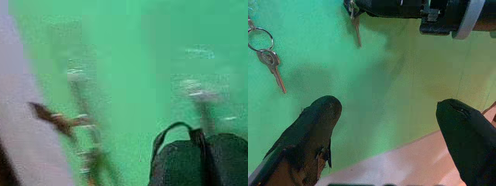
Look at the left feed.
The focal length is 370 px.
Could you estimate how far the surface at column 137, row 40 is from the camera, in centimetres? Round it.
Roughly 12 cm.
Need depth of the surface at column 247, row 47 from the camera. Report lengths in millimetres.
The camera is 82 mm from the surface at column 247, row 47.
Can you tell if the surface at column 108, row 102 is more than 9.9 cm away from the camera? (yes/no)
yes
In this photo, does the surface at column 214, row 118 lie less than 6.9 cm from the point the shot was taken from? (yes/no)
no
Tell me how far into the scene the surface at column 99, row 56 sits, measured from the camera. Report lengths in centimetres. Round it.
About 16 cm from the camera.
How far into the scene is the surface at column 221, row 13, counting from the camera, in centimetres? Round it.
Its depth is about 8 cm.
